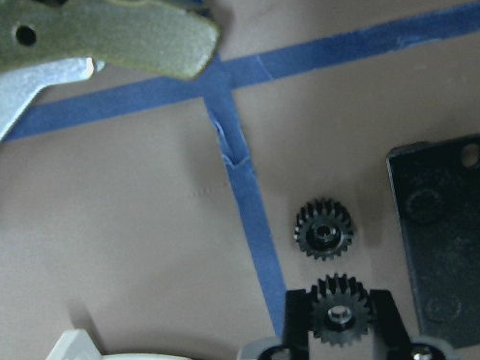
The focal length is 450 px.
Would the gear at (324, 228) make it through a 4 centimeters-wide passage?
yes
